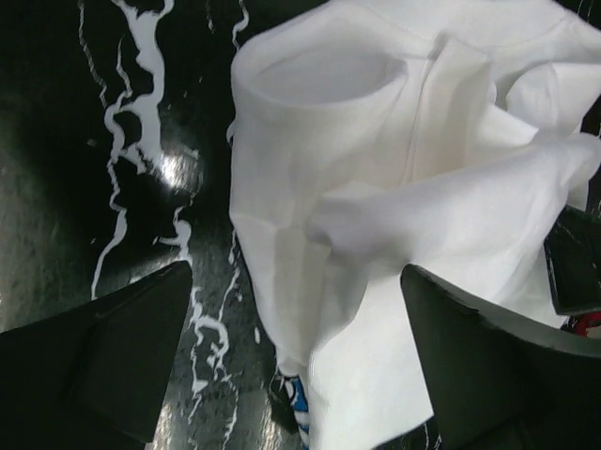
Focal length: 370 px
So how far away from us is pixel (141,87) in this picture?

13.7 cm or so.

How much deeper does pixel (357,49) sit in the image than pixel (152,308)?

By about 5.3 cm.

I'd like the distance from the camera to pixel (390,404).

Approximately 20.9 cm.

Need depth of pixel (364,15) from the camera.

The camera is 16.5 cm from pixel (364,15).

